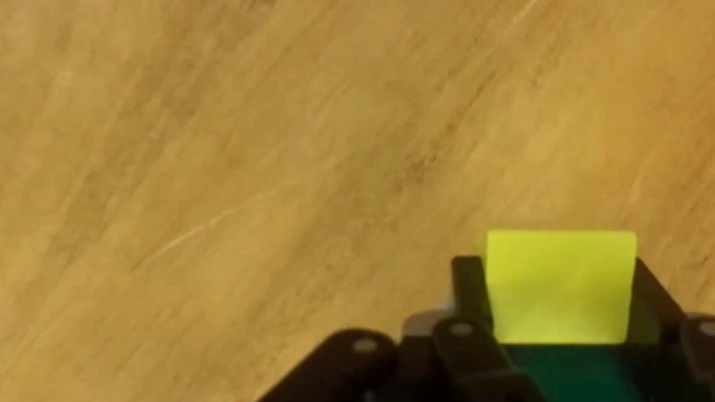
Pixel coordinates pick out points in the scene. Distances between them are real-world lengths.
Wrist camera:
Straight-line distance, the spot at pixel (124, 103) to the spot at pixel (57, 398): 10 centimetres.
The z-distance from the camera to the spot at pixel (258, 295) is 23 centimetres.
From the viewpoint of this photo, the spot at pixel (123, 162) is 23 centimetres away.
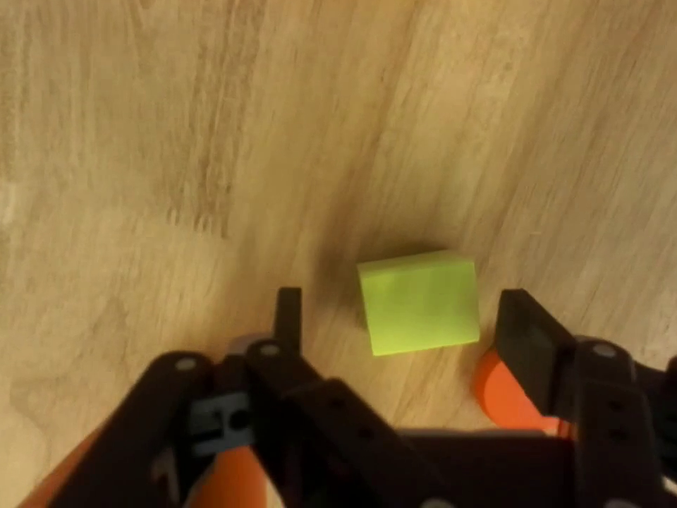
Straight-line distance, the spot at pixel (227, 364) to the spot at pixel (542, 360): 8 centimetres.
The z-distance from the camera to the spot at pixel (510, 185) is 18 centimetres.
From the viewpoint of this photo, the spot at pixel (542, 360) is 14 centimetres away.
